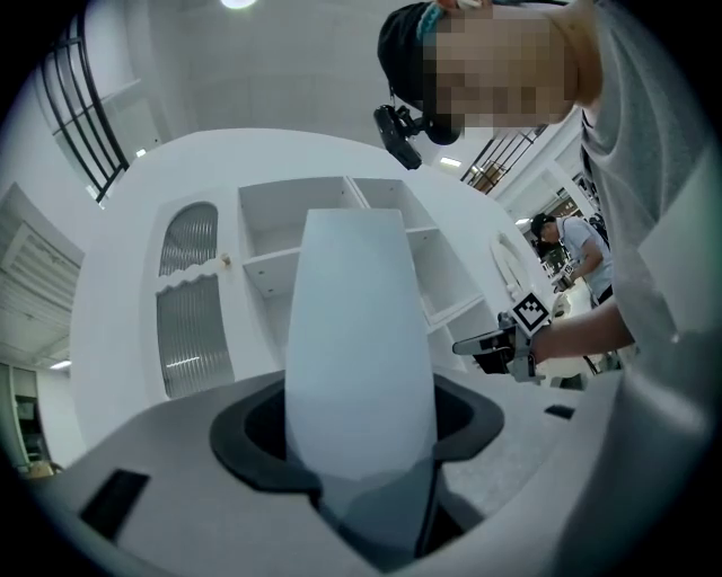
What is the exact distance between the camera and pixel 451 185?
141.2 cm

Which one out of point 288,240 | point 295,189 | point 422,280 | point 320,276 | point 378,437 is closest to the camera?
point 378,437

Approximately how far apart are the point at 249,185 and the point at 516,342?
2.682 feet

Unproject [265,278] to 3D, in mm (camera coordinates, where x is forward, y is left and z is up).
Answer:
(463, 280, 23)

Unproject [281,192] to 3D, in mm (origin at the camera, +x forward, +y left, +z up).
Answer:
(544, 290, 347)

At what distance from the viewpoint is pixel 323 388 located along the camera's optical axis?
0.08 metres

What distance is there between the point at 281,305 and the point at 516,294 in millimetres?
1441

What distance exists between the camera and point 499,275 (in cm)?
102.6

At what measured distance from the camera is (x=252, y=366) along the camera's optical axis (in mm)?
282

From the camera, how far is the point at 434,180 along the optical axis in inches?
52.22

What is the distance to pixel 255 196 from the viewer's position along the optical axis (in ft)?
1.67

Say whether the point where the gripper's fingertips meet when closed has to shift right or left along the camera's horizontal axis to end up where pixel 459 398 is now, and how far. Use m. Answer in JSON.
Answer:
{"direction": "right", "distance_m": 0.039}

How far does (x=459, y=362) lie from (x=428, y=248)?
1.802 feet

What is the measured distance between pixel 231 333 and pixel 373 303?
1.126 ft

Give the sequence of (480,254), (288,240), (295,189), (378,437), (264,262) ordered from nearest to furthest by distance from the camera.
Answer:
(378,437) < (264,262) < (295,189) < (288,240) < (480,254)

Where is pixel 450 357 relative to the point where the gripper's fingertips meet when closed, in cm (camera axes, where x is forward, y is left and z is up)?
(58.2, -40.2, -27.3)

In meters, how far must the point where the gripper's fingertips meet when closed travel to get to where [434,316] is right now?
0.40

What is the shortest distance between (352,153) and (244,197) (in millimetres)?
1071

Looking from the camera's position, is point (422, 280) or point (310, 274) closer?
point (310, 274)

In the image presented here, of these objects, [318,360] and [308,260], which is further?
[308,260]

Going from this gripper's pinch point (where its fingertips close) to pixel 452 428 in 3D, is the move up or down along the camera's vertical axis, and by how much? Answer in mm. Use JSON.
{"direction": "down", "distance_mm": 19}

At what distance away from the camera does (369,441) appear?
0.225ft

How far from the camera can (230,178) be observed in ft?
2.47

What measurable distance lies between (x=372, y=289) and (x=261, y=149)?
1500mm

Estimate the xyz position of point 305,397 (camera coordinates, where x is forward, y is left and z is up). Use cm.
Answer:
(7.7, 2.9, -5.8)

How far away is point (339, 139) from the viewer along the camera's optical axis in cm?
126.8

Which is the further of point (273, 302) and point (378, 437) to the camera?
point (273, 302)
